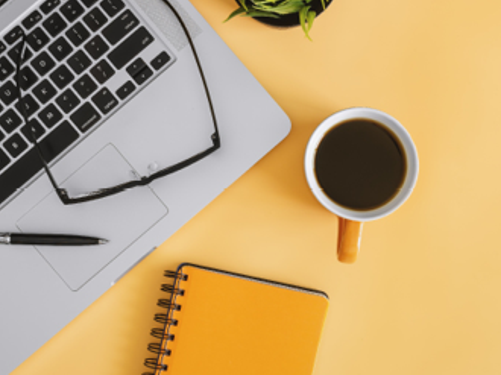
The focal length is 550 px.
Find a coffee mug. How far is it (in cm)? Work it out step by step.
Location: (354, 214)
Opposite edges: (345, 261), (374, 110)
Apparent span = sqrt((374 - 345)^2 + (261 - 110)^2) = 154 px
Physical span ≈ 12.0 cm
Depth = focal length * physical span / apparent span = 550 * 12.0 / 154 = 42.9 cm
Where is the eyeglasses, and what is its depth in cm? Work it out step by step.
Location: (141, 178)
Opposite edges: (34, 148), (213, 113)
Apparent span = sqrt((213 - 34)^2 + (148 - 113)^2) = 182 px
Physical span ≈ 14.7 cm
Depth = focal length * physical span / apparent span = 550 * 14.7 / 182 = 44.4 cm
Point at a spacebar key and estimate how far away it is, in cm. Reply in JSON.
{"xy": [31, 164], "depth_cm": 45.0}
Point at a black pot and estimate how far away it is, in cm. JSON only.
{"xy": [289, 17], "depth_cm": 44.8}
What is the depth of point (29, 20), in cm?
45.5
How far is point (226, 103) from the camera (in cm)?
45.9
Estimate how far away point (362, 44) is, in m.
0.484
